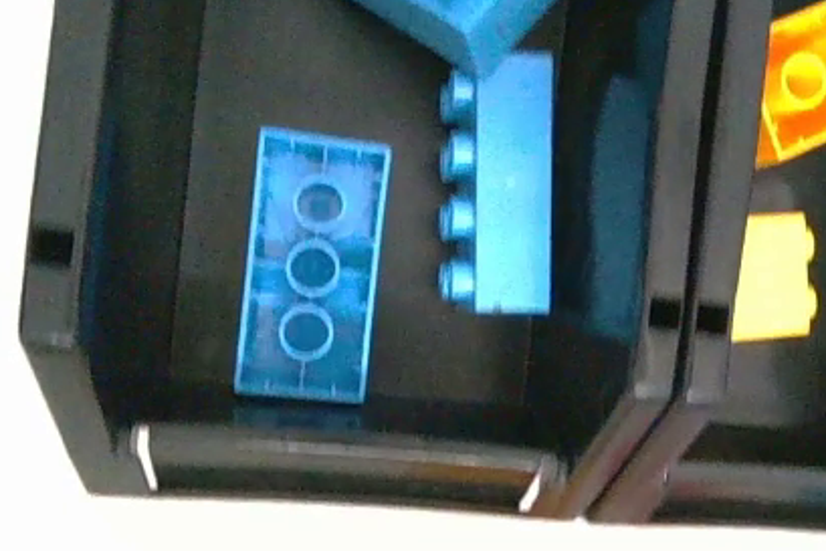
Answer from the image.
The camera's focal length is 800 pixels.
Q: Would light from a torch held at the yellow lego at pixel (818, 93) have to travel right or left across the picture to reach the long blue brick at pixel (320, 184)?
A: left
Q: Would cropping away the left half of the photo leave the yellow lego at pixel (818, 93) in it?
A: yes
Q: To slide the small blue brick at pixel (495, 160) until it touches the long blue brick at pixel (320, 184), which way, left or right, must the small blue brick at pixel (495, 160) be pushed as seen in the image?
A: left
